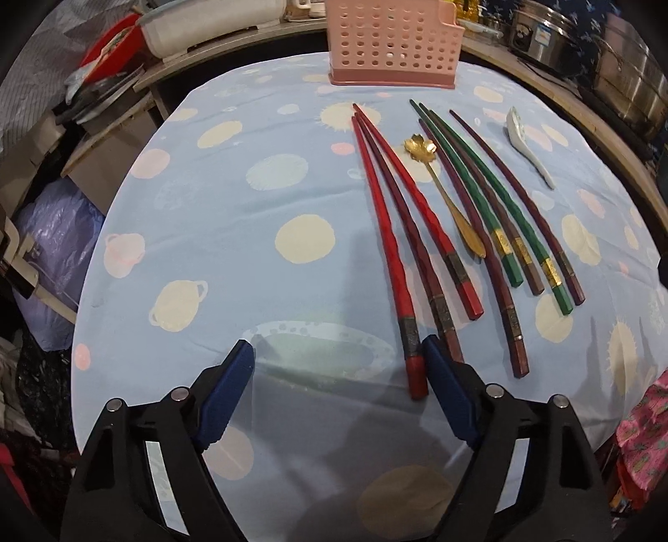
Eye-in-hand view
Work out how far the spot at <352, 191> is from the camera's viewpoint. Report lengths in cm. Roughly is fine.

17 cm from the camera.

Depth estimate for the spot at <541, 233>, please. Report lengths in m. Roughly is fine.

That's 0.15 m.

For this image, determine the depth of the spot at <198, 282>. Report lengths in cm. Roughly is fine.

Around 14 cm.

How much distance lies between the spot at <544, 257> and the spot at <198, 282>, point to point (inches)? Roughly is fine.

Looks like 9 in.

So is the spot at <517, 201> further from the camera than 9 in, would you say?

No.

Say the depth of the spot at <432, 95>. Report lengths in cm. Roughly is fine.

Roughly 26 cm from the viewpoint.

